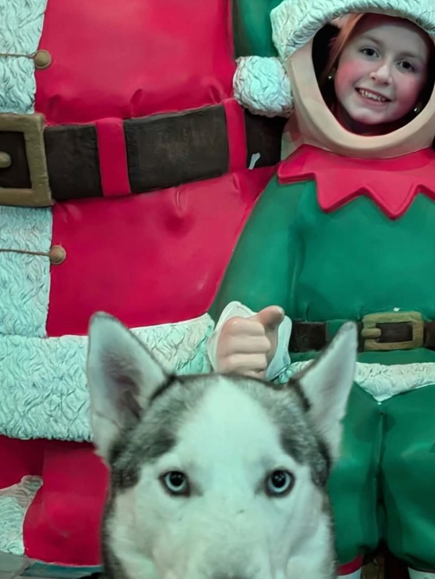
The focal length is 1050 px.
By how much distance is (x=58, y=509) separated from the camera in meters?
1.46

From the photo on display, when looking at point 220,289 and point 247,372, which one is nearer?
point 247,372

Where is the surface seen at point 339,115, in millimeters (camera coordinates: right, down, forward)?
(165, -236, 1410)

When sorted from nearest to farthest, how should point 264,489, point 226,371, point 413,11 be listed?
point 264,489, point 226,371, point 413,11

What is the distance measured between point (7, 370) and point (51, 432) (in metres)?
0.10

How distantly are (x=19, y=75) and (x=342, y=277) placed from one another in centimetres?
51

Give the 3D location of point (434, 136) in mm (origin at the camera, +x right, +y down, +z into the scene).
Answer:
(294, -207, 1406)

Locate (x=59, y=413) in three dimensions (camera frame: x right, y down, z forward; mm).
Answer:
(-211, 164, 1435)

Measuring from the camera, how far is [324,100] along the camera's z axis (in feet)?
4.59

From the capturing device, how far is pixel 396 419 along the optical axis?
129cm

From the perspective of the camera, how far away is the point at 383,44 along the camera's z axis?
1364mm

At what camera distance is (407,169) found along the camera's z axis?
1373 mm

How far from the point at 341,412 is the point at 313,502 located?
9cm

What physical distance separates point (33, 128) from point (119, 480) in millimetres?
708

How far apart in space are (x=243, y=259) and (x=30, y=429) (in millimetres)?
379

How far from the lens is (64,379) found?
143 cm

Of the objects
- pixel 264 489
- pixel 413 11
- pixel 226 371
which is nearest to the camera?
pixel 264 489

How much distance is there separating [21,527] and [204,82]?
0.67 metres

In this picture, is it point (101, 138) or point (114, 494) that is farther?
point (101, 138)

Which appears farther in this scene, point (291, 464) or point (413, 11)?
point (413, 11)

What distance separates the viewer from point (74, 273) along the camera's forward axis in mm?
1451

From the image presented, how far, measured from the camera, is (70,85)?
1.40 meters

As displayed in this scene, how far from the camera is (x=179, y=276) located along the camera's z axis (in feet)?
4.77
